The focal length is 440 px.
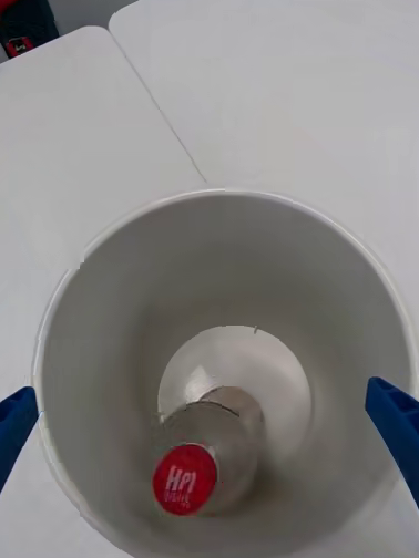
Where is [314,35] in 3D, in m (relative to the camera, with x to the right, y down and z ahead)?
(0.150, -0.348, 0.616)

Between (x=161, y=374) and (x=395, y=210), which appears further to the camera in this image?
(x=395, y=210)

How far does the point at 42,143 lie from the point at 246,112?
283mm

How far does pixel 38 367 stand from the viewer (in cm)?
23.2

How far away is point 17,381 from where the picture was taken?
1.546 feet

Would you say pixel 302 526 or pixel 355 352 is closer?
pixel 302 526

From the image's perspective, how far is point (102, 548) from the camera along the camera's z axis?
41.0 centimetres

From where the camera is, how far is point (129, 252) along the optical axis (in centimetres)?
28.0

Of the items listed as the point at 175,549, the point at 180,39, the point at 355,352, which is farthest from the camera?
the point at 180,39

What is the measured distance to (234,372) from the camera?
1.427 feet

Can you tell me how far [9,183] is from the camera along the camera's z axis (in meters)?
0.570

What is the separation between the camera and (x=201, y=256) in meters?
0.322

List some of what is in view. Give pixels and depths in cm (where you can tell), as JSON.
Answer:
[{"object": "plastic bottle", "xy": [198, 462]}, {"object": "gray bin", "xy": [105, 280], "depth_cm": 28.0}]

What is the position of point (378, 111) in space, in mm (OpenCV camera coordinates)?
(220, -218, 564)

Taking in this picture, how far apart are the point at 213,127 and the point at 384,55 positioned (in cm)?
26.0

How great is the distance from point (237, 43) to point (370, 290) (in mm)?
511

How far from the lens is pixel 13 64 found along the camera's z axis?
2.138 ft

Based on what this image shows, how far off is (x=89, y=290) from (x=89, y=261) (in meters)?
0.021
